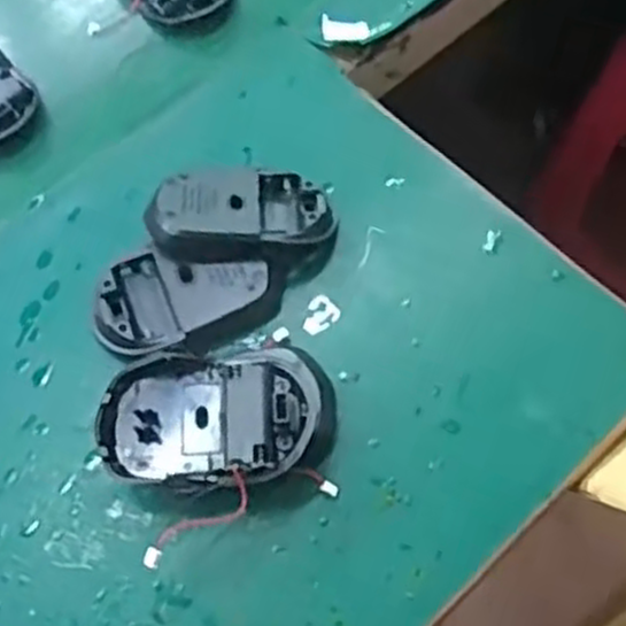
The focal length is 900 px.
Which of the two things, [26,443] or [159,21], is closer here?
[26,443]

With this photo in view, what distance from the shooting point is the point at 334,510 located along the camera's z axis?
413 millimetres

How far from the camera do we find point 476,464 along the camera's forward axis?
42.1 cm

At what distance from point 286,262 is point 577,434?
0.167m

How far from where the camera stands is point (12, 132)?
51.3 centimetres

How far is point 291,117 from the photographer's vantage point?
518 mm

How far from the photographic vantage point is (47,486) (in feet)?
1.389

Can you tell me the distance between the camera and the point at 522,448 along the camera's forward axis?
42.5cm

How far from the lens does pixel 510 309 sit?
46.1 cm

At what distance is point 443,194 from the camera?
497 mm

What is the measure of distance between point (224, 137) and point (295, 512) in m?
0.218

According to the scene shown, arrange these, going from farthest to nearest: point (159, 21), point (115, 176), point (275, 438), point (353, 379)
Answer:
point (159, 21)
point (115, 176)
point (353, 379)
point (275, 438)

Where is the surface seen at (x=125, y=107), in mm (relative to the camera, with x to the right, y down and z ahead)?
(-109, -120, 521)

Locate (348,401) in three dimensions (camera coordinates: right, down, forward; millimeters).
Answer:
(17, 43, 436)

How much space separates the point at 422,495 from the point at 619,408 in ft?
0.344

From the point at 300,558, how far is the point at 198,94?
0.273 m

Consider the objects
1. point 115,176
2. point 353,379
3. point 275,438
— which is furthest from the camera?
point 115,176

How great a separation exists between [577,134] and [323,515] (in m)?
0.805

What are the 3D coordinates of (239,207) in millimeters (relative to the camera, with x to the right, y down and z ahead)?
(-37, -54, 455)

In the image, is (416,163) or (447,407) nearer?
(447,407)

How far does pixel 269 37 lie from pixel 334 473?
0.271 meters

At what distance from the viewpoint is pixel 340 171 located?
501 mm
